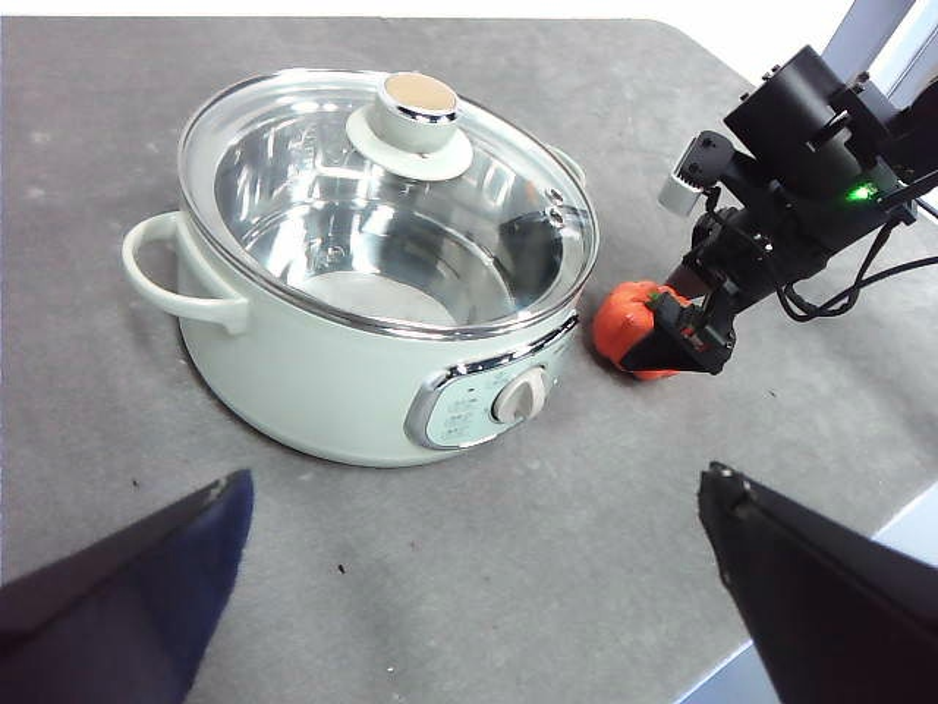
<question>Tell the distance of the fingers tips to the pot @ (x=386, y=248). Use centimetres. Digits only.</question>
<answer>40.8</answer>
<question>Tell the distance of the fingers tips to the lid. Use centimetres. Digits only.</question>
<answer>40.7</answer>
